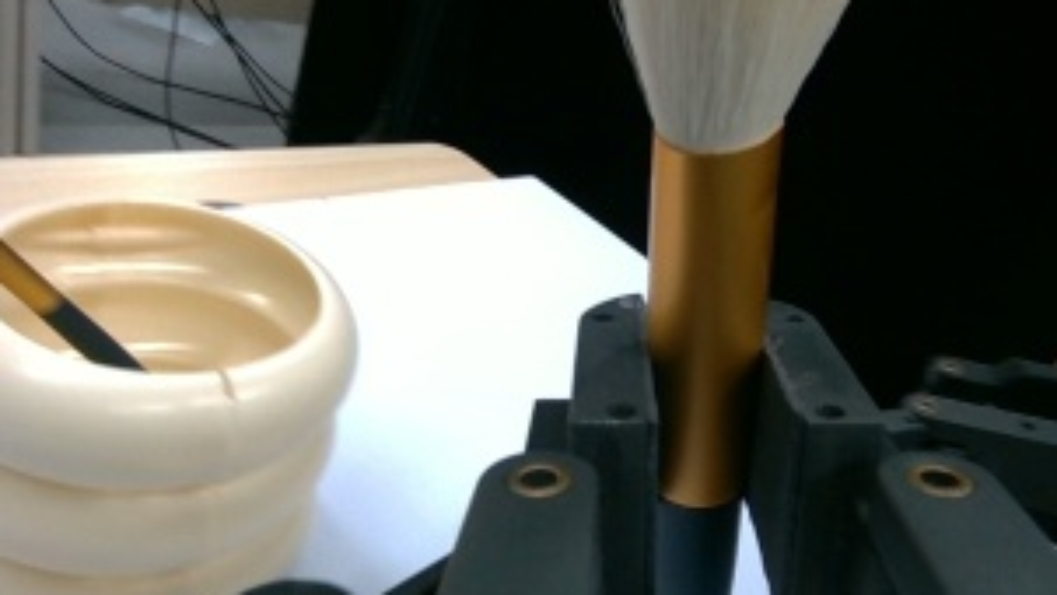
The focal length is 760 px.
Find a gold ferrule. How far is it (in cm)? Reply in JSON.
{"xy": [715, 190], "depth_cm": 8.2}
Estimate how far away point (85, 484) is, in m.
0.172
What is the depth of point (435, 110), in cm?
137.6
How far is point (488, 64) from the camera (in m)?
1.309
